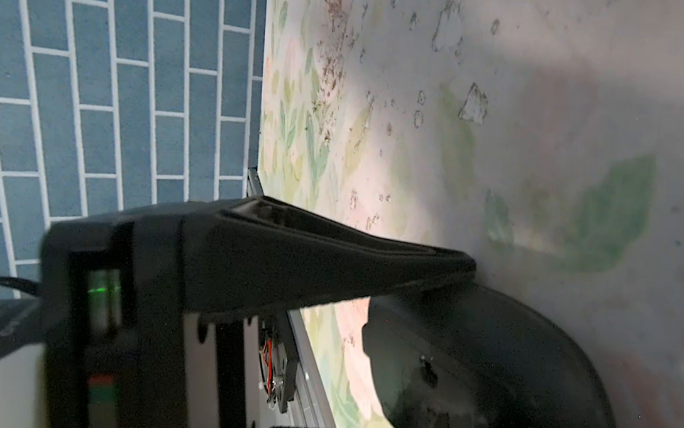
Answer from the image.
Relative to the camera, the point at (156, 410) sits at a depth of 0.110 metres.
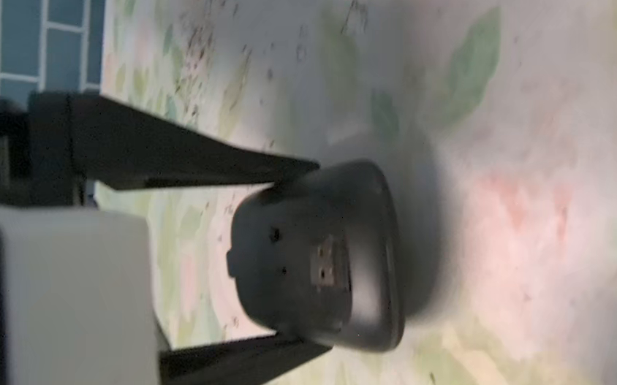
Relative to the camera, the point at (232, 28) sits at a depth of 0.302 metres.
